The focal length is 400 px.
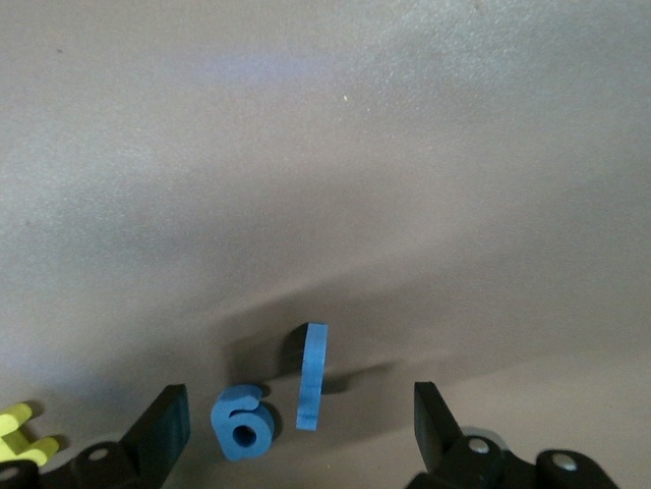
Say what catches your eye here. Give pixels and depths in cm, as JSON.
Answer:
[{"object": "on-edge blue letter", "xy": [311, 376], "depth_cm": 14.5}]

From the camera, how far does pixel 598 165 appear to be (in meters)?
0.14

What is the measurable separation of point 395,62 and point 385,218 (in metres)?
0.06

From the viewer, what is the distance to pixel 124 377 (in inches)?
6.70

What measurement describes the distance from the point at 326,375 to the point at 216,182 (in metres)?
0.09

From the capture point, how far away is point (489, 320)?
0.16 metres

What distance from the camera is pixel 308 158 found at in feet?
0.47

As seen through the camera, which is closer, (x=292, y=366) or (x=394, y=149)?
(x=394, y=149)

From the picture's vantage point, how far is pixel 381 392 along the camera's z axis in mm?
172

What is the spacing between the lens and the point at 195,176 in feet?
0.48

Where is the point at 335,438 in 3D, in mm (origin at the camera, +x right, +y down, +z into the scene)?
(3, 88, 179)

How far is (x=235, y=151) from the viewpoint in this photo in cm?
14.3

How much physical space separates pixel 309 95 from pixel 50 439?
18.9cm

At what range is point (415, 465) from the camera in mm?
184

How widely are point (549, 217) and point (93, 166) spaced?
0.17 metres

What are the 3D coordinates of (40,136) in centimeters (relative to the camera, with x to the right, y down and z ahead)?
(-10.5, -4.0, 14.2)
